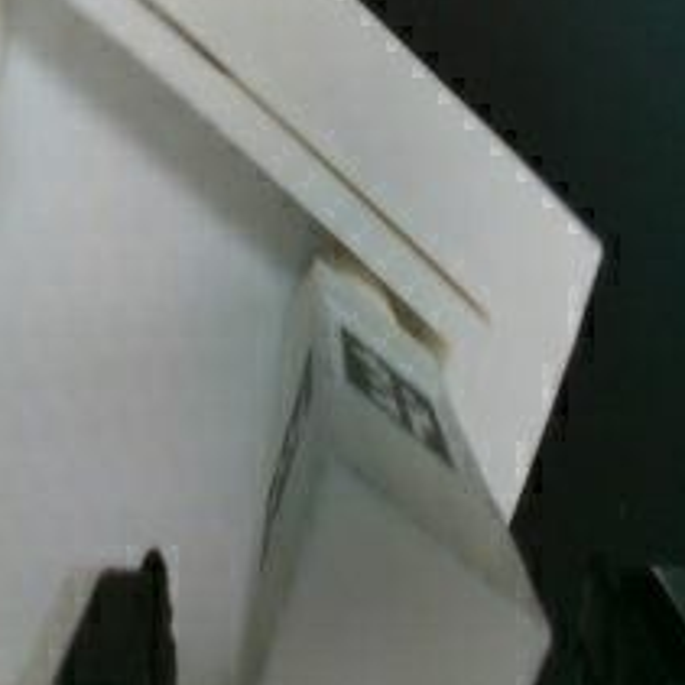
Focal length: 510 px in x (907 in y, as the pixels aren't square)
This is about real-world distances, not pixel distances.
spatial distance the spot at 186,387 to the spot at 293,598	92 mm
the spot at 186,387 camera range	150 mm
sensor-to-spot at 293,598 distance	67 mm
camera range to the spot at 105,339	146 mm
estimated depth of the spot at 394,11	140 mm
